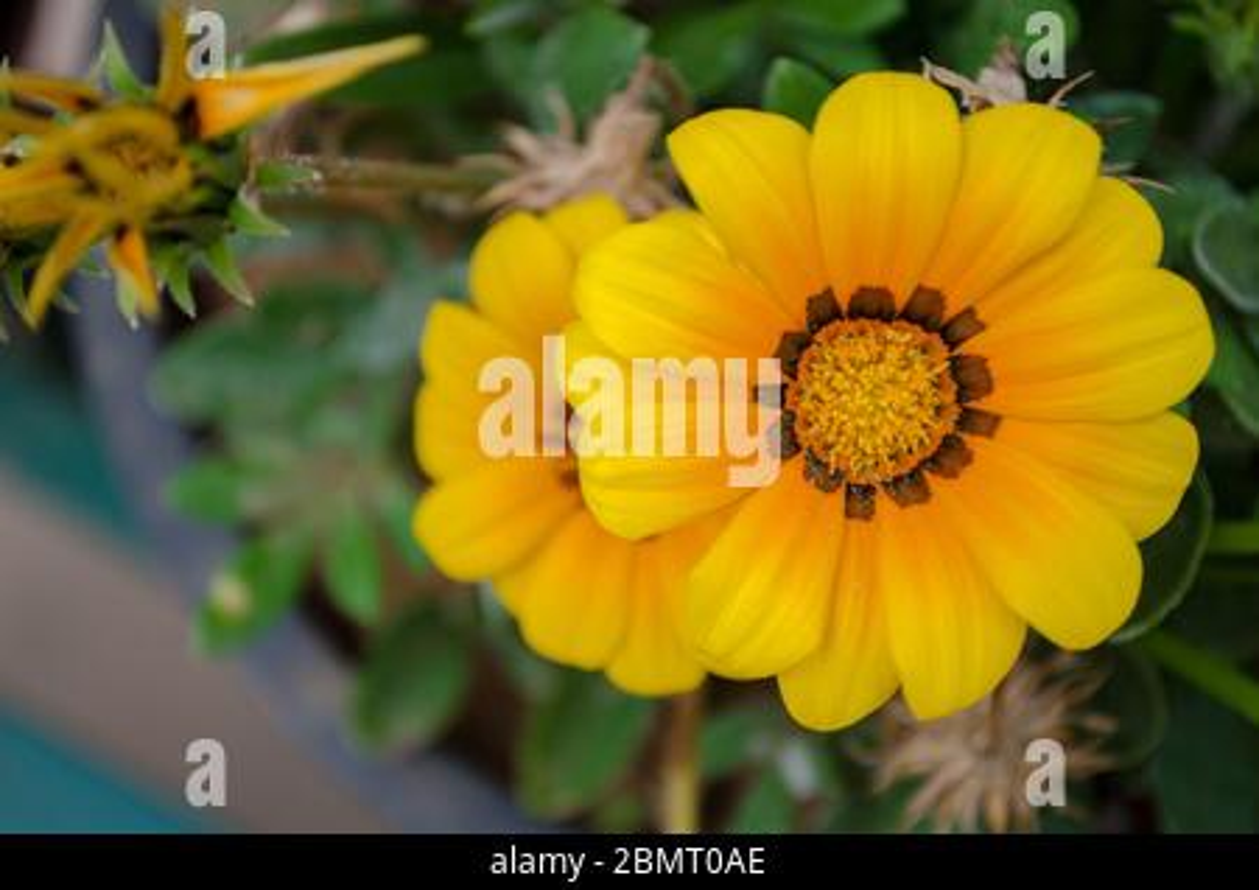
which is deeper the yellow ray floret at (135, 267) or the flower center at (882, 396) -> the flower center
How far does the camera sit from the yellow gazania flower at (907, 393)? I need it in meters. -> Estimated at 0.322 meters.
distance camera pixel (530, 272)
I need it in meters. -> Roughly 0.337 meters.
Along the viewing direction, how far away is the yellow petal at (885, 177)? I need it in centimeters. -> Around 30.1 centimeters.
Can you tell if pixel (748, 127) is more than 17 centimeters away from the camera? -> Yes.
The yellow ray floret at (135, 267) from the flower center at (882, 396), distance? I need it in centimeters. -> My estimate is 9.5 centimeters.
